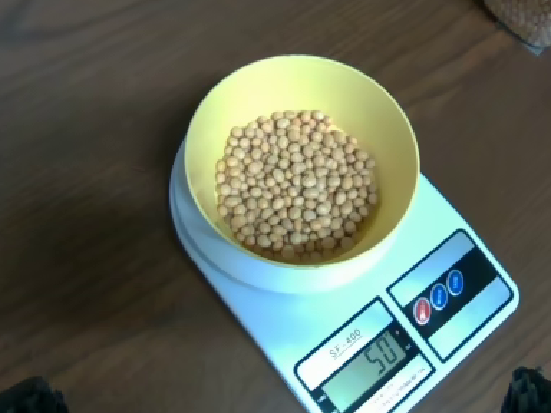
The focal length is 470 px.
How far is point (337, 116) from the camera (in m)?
0.28
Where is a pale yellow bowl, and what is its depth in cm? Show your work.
Position in the image: (297, 82)
Edge pixels: (192, 125), (412, 198)
Size in pixels = sqrt((412 - 192)**2 + (198 - 125)**2) = 232 px
True size ~ 11.9 cm
Depth = focal length * true size / size in pixels = 470 * 11.9 / 232 = 24.1 cm
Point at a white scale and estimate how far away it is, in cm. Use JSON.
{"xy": [363, 342], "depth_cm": 27.0}
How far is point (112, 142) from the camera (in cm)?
32.0
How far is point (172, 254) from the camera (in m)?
0.30
